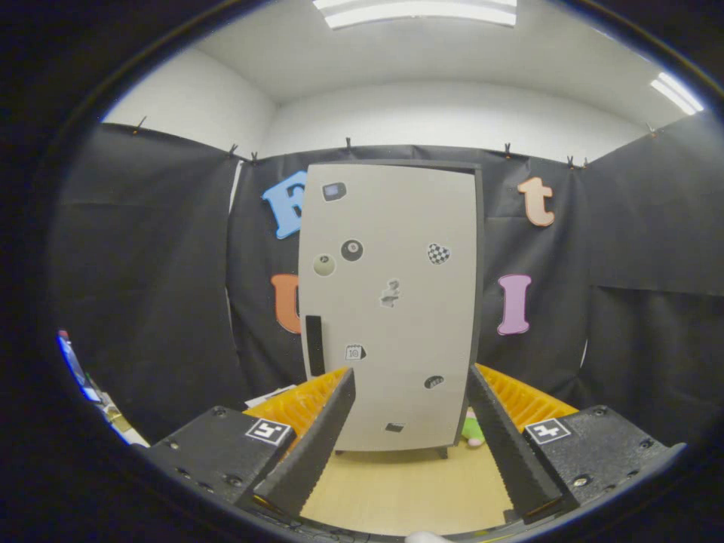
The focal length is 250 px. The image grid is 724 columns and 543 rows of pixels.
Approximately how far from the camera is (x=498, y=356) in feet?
2.98

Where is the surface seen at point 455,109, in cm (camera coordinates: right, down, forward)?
(45.2, -103.9, 101.0)

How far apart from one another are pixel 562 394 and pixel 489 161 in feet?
4.66

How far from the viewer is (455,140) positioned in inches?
39.44

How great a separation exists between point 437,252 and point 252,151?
4.510ft

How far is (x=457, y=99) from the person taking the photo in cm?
100.7

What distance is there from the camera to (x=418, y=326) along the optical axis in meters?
0.44

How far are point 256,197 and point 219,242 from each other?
30.9 centimetres

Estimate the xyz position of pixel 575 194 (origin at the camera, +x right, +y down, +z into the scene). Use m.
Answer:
(1.000, -0.454, 0.809)

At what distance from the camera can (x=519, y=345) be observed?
88.5 centimetres

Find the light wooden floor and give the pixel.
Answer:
(405, 486)

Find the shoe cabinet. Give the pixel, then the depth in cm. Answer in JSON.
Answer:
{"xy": [391, 316], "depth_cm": 43.8}

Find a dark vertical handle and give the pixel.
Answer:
[314,345]

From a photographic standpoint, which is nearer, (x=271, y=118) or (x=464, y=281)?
(x=464, y=281)

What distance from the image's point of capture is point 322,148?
1.19 metres

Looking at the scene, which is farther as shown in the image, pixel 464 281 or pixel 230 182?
pixel 230 182

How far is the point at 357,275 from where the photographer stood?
1.438ft

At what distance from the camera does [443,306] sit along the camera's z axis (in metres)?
0.44

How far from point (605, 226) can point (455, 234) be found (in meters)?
0.90

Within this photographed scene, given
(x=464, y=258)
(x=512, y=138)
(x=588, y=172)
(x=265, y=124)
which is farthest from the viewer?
(x=265, y=124)
